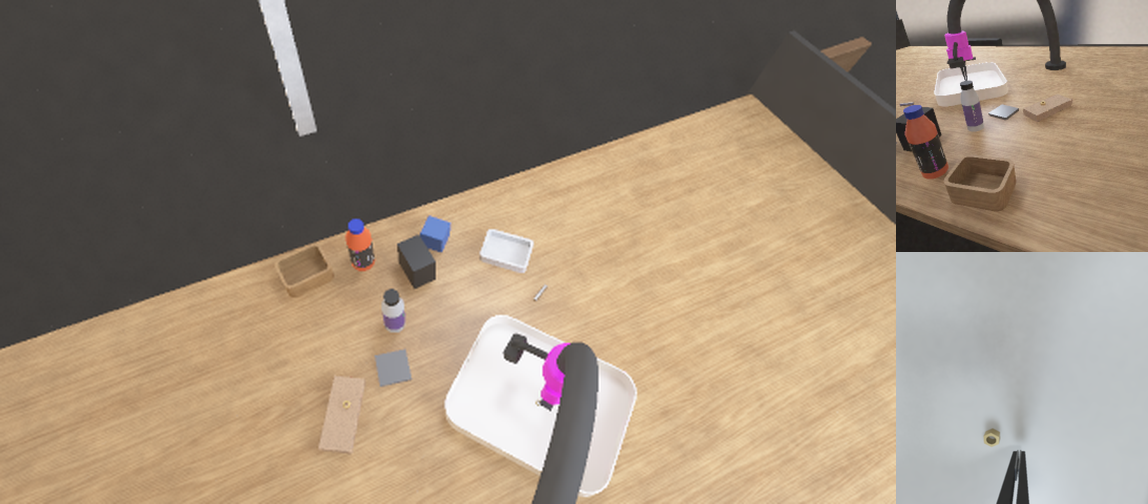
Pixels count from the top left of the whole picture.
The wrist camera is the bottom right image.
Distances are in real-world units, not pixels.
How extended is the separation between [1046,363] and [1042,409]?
30 mm

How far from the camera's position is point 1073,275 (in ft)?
0.274

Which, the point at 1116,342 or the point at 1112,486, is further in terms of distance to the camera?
the point at 1112,486

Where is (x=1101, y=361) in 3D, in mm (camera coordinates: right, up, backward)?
(44, 9, -97)

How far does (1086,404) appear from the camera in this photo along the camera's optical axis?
0.350ft

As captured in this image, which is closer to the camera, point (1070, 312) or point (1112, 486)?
point (1070, 312)

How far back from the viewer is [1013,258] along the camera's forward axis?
0.273 feet

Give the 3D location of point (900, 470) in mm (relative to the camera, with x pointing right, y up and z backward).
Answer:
(-89, -68, -138)

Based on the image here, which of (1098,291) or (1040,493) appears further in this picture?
(1040,493)

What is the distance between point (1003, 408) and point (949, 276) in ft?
0.246

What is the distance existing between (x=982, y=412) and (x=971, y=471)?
0.166 ft

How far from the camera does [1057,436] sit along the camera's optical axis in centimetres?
11.7

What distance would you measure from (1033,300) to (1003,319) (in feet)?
0.058

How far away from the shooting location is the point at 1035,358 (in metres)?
0.099

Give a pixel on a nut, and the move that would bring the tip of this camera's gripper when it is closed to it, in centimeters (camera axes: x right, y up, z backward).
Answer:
(991,440), offset (-1.8, 0.9, -0.3)

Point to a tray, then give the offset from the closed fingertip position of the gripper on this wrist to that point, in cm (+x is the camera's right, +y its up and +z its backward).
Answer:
(1033,376), offset (0.8, 5.1, 1.3)

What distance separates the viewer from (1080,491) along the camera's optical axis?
13.2 centimetres

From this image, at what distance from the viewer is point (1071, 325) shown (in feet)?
0.300

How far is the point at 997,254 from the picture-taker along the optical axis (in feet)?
0.273
